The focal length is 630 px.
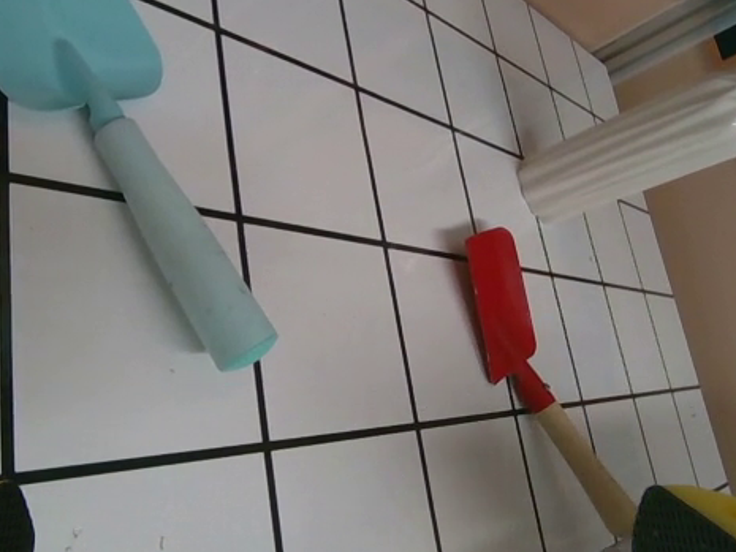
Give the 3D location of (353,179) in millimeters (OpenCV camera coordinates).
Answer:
(-8, -53, 347)

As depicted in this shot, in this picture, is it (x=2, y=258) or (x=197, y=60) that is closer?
(x=2, y=258)

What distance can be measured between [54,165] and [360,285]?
0.159 meters

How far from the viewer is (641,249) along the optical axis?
68.3 cm

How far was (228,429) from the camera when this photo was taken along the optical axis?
240mm

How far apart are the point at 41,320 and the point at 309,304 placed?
124mm

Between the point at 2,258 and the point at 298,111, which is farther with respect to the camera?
the point at 298,111

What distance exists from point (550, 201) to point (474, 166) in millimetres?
79

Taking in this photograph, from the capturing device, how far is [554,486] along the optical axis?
1.337ft

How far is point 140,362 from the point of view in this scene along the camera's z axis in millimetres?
221

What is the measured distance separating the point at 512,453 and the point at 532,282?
13.9cm

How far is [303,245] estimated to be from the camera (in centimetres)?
30.2

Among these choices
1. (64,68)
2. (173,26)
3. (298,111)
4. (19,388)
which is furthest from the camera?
(298,111)

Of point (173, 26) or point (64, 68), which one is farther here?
point (173, 26)

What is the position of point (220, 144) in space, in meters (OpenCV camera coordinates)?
(-0.067, -0.060, 0.282)

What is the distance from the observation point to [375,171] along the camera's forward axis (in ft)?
1.197

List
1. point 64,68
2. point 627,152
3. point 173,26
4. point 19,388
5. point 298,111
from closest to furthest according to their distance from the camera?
point 19,388
point 64,68
point 173,26
point 298,111
point 627,152

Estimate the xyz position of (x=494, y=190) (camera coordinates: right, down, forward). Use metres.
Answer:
(0.092, -0.063, 0.469)

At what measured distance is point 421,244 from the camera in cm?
37.8

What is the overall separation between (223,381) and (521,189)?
13.09 inches

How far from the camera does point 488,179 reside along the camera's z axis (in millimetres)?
468

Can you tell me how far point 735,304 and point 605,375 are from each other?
0.987 ft

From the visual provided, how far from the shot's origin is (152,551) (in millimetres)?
204
